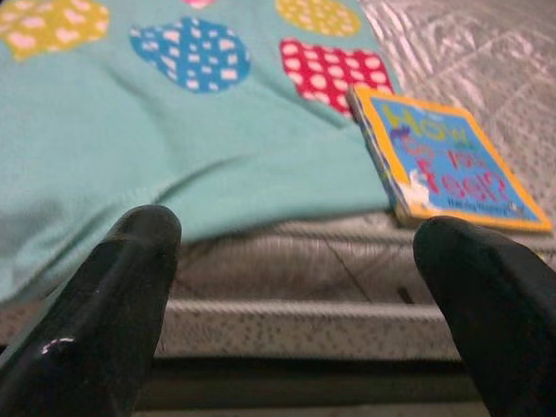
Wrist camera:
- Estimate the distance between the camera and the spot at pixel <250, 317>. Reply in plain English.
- The camera sees the spot at pixel <250, 317> at a depth of 33.4 cm.
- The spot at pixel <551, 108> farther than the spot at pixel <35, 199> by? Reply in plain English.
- The extra depth of the spot at pixel <551, 108> over the spot at pixel <35, 199> is 29.7 cm.
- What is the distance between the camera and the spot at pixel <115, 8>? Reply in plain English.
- From the lens, the spot at pixel <115, 8> is about 42.5 cm away.
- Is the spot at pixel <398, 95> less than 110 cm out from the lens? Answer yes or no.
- yes
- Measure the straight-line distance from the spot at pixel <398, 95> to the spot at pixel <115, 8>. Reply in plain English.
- The direct distance between the spot at pixel <398, 95> and the spot at pixel <115, 8> works out to 34.3 cm.
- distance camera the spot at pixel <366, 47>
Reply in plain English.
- The scene depth at the spot at pixel <366, 47> is 52.8 cm.
